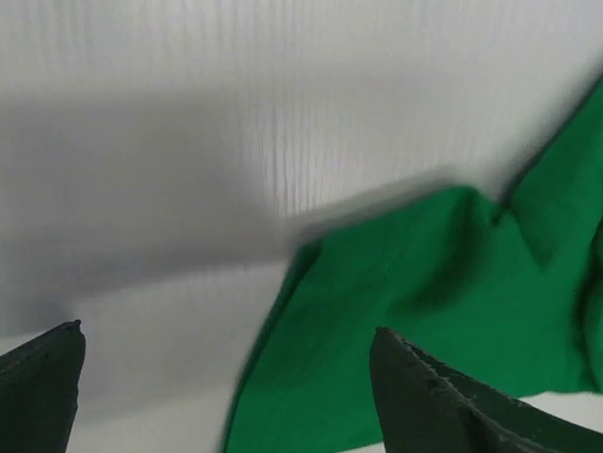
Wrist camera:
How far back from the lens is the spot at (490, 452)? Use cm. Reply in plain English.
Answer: The z-distance from the camera to the spot at (490, 452) is 7.7 centimetres.
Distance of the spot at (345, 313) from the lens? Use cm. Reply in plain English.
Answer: The spot at (345, 313) has a depth from the camera of 18.5 centimetres.
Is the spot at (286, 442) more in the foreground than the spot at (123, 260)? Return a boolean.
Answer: false
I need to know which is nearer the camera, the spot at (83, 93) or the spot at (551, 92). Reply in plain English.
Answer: Of the spot at (83, 93) and the spot at (551, 92), the one in front from the camera's view is the spot at (83, 93).
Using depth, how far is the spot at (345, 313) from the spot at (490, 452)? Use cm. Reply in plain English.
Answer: As the crow flies, the spot at (345, 313) to the spot at (490, 452) is 10.9 centimetres.
